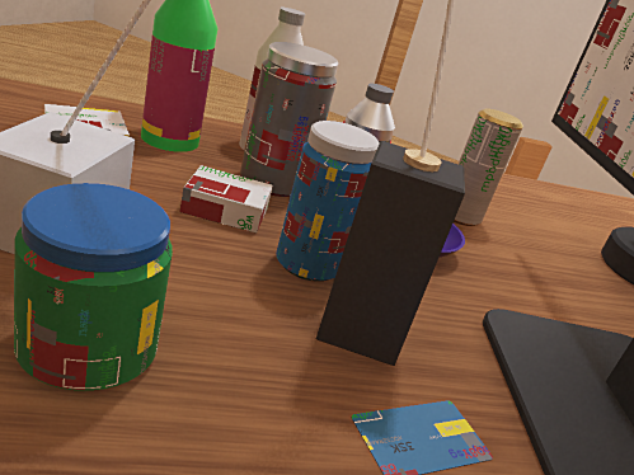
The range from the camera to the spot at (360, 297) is 0.443 meters.
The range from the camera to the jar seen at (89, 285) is 0.325 meters.
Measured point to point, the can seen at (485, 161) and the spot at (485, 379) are 0.299 meters apart.
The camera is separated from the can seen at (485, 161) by 0.694 meters.
